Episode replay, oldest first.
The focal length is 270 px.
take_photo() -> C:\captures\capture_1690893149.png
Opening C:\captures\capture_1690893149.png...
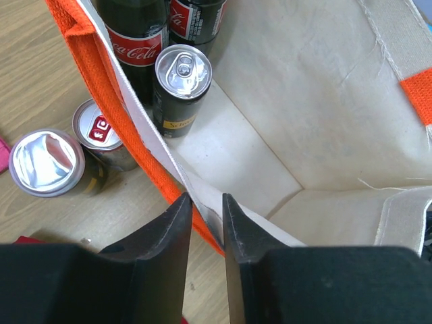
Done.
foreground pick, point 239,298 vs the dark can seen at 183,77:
point 239,298
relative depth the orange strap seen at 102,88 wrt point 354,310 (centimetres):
12.1
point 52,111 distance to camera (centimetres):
35.7
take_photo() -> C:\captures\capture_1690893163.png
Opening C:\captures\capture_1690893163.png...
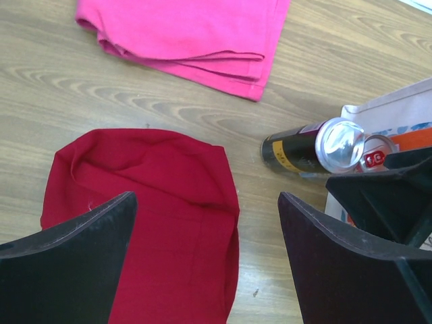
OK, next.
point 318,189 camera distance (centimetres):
41.2
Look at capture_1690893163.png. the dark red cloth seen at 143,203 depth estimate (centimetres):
31.8
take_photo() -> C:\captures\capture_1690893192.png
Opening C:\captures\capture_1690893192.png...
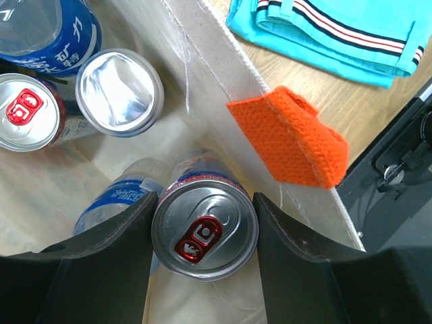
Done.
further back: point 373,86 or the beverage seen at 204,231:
point 373,86
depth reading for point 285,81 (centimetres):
33.0
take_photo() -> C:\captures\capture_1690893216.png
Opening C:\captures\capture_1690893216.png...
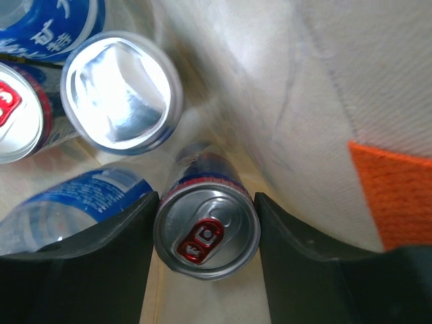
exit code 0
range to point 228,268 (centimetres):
12.4
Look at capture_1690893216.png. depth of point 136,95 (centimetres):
11.6
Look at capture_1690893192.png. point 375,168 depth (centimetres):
36.9
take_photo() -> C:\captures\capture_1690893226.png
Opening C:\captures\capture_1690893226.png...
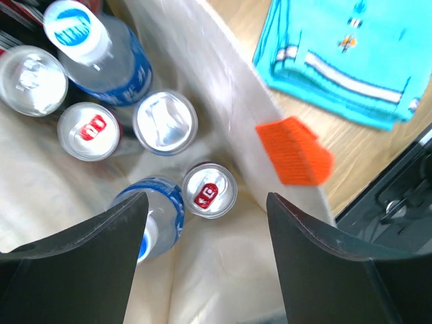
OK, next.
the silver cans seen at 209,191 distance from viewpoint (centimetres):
24.4
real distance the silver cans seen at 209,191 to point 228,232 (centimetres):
4.3
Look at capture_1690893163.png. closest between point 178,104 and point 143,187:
point 143,187
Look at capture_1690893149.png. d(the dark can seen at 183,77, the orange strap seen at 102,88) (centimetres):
10.9
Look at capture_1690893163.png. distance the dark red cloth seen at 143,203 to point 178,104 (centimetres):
14.7
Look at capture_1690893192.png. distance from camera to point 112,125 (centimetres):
16.8
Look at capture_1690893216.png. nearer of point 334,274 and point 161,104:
point 334,274
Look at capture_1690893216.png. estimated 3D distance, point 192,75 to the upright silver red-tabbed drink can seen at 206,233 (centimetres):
16.7
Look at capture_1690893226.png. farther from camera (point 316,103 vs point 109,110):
point 316,103
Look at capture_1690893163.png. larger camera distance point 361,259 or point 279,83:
point 279,83
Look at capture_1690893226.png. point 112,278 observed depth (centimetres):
10.1
